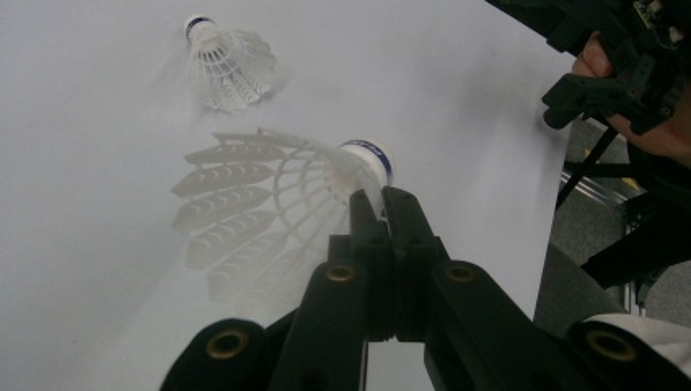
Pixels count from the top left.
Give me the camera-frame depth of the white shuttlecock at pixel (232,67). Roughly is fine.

~0.28 m

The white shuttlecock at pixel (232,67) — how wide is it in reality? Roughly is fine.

~0.07 m

